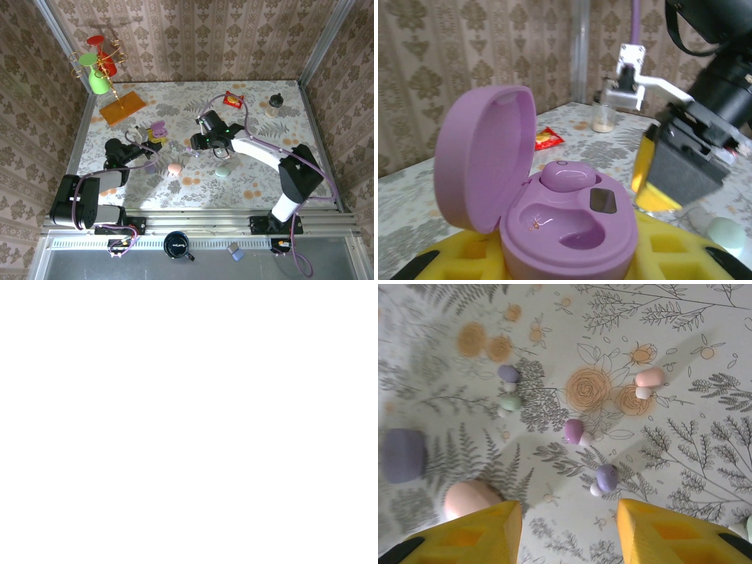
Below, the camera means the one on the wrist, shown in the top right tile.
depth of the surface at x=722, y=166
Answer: 17.7 centimetres
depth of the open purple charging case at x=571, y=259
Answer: 5.0 centimetres
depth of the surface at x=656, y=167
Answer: 18.4 centimetres
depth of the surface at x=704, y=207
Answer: 37.3 centimetres
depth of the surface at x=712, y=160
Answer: 17.7 centimetres
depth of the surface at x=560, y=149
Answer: 55.3 centimetres
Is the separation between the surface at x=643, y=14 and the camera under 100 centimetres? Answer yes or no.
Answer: Yes
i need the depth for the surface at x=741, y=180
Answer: 44.3 centimetres
